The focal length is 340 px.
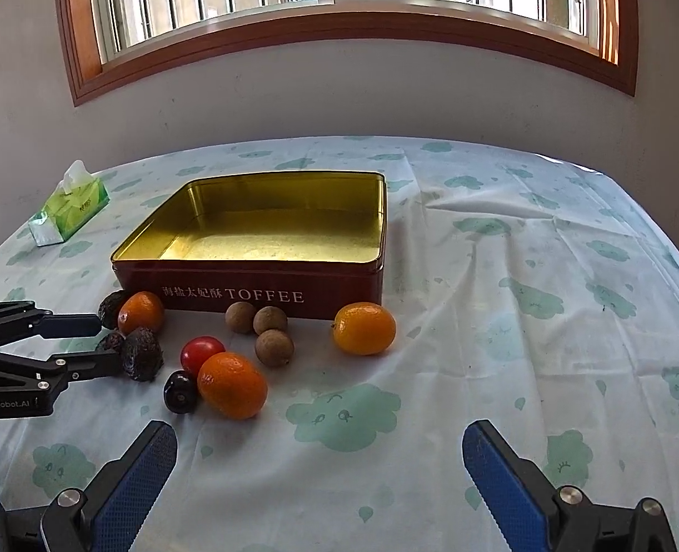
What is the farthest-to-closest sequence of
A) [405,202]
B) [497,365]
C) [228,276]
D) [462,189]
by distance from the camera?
1. [462,189]
2. [405,202]
3. [228,276]
4. [497,365]

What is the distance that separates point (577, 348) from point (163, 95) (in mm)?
984

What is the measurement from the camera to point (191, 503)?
0.142 meters

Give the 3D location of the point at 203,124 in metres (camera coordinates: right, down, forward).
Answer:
(-0.341, -0.405, 0.776)

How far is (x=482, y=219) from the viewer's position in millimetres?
373

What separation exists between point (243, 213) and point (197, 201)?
0.062m

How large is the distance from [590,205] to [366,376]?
0.495m

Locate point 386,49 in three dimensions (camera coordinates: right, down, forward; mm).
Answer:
(108, -503, 630)

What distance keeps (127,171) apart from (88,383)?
0.628 metres

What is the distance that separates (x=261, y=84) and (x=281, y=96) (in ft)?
0.187

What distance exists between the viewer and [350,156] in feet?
1.859

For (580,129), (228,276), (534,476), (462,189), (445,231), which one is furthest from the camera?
(580,129)

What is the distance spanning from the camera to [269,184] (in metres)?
0.386

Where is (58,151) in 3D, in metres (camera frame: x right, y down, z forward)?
(-0.943, -0.478, 0.823)

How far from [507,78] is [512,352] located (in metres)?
0.696

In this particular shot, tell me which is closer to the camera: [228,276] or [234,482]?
[234,482]

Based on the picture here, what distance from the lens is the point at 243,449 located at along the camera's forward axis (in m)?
0.171

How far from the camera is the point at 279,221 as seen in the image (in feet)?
1.254

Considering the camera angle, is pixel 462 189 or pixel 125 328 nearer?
pixel 125 328

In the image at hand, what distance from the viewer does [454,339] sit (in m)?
0.230

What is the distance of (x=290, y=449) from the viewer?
0.562 ft

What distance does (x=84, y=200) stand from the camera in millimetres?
449

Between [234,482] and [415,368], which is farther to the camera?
[415,368]
